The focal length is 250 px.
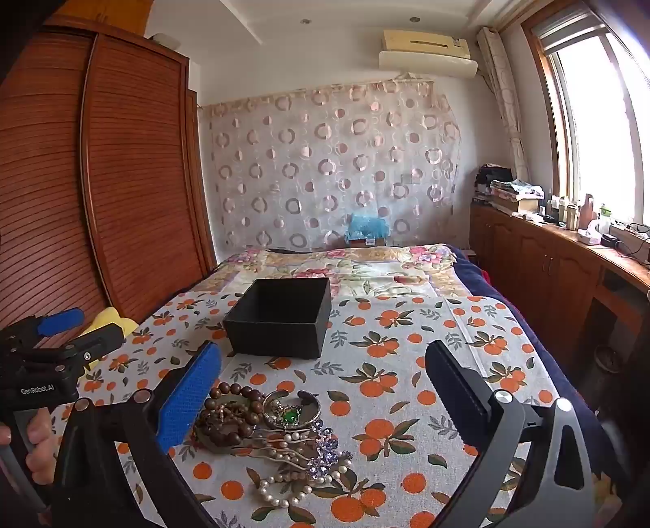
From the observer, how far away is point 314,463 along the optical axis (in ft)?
0.535

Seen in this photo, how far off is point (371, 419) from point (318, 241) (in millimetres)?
2114

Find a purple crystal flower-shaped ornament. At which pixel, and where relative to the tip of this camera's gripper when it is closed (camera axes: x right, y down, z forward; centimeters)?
[325, 455], offset (0.0, 11.9, 4.4)

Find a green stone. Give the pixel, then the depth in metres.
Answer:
(291, 416), 0.223 metres

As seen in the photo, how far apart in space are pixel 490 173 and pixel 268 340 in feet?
7.086

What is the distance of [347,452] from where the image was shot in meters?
0.183

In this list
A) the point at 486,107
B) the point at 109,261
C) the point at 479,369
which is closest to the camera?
the point at 479,369

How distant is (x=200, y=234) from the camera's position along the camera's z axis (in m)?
1.380

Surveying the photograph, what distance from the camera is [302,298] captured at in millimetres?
410

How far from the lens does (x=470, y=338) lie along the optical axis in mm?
301

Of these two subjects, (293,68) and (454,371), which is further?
(293,68)

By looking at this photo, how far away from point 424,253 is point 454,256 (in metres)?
0.189

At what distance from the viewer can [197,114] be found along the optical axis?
1.893 metres

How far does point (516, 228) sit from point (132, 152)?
7.216 feet

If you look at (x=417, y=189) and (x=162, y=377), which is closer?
(x=162, y=377)

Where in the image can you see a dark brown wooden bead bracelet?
[232,414]

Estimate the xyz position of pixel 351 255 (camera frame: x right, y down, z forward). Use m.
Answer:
(0.166, -0.111, 1.494)

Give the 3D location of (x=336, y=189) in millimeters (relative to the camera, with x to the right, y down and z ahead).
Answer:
(114, -733, 2094)

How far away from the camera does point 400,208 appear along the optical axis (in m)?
2.073

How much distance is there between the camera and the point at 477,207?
1.821m
